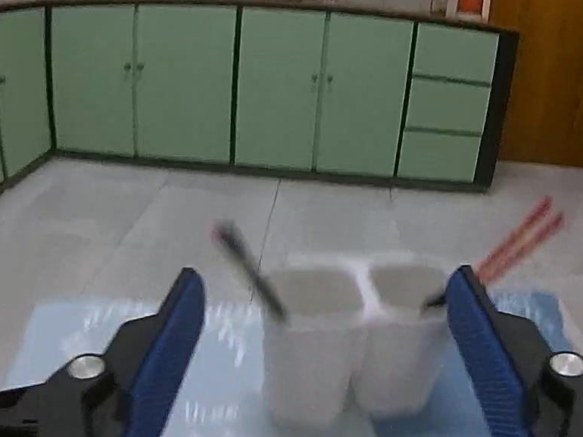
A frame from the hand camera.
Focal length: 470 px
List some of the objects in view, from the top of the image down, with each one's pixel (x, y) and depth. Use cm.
green cabinet: [92, 46]; 187.3 cm
green cabinet: [185, 55]; 189.5 cm
green cabinet: [366, 65]; 190.4 cm
green cabinet: [279, 82]; 193.4 cm

